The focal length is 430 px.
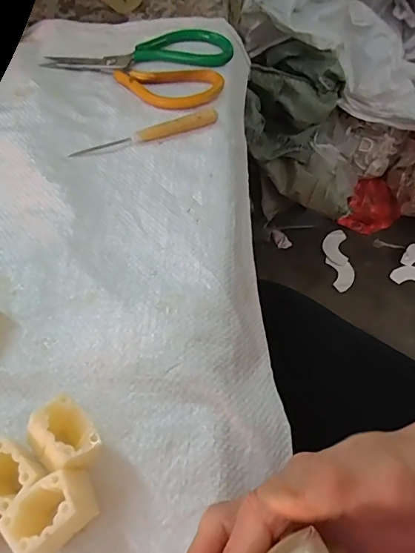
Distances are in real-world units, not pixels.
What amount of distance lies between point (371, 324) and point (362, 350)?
611mm

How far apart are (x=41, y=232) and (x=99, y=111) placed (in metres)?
0.15

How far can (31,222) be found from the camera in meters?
0.34

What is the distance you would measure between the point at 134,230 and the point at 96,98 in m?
0.17

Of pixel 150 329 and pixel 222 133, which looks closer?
pixel 150 329

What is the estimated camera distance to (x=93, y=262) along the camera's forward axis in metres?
0.32

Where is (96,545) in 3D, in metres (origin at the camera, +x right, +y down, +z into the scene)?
(-0.059, 0.143, 0.230)

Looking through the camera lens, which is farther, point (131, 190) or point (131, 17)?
point (131, 17)

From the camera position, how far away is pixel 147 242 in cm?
33.0

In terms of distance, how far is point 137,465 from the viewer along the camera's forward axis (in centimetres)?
25.0

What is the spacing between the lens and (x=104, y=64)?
1.447ft

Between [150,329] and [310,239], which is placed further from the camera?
[310,239]

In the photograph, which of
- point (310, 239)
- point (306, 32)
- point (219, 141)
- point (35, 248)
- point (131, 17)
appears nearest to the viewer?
point (35, 248)

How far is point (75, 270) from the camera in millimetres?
314

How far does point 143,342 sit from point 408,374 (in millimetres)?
317

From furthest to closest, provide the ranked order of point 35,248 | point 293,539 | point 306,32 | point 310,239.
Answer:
point 310,239
point 306,32
point 35,248
point 293,539

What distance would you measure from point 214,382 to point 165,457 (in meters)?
0.05

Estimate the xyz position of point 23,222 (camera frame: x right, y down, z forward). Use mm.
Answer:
(-148, -44, 347)

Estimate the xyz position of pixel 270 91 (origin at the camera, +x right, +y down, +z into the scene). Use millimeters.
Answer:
(123, -363, 847)

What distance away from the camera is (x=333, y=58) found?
85.2cm

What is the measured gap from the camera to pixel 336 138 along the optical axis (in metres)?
1.04

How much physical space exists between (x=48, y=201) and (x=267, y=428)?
0.791 feet

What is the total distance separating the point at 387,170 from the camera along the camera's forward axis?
114.9 cm
